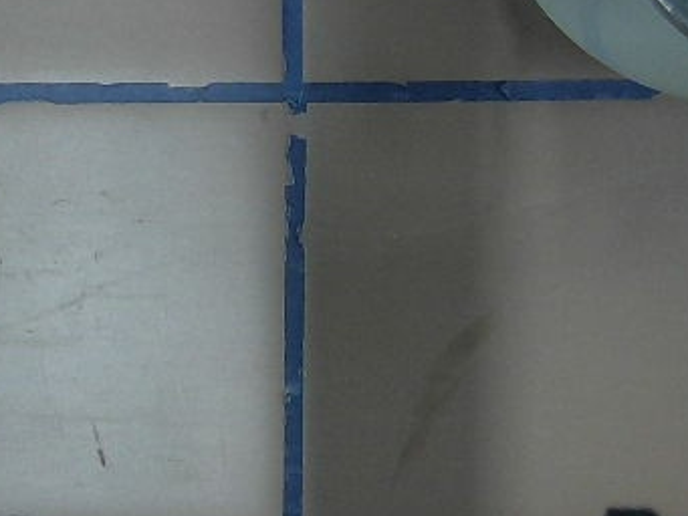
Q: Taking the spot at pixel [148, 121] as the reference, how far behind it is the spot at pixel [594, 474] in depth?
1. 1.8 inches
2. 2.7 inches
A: 2.
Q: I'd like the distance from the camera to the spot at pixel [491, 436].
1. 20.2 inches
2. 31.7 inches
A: 1.
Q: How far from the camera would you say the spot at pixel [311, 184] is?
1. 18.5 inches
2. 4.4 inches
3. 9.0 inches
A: 1.
